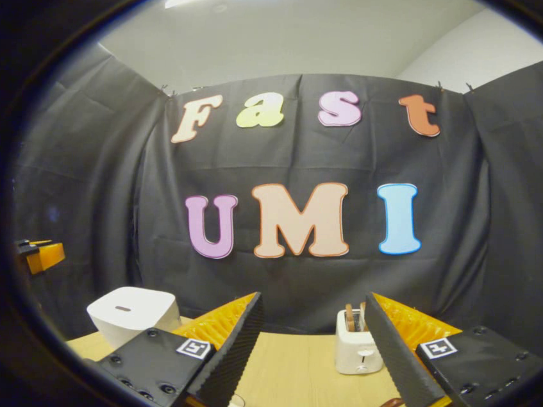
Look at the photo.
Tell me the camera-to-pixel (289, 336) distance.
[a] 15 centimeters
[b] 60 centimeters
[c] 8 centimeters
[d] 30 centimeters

[b] 60 centimeters

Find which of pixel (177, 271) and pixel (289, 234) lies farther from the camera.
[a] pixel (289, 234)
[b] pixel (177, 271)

[b] pixel (177, 271)

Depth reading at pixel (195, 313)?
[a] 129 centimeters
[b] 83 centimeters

[b] 83 centimeters

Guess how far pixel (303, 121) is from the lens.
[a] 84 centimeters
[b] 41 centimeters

[a] 84 centimeters

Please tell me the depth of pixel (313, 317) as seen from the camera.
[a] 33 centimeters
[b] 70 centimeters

[b] 70 centimeters

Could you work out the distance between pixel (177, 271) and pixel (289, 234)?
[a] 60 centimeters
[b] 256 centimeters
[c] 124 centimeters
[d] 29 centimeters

[a] 60 centimeters

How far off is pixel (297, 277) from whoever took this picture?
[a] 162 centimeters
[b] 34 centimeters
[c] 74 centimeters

[c] 74 centimeters

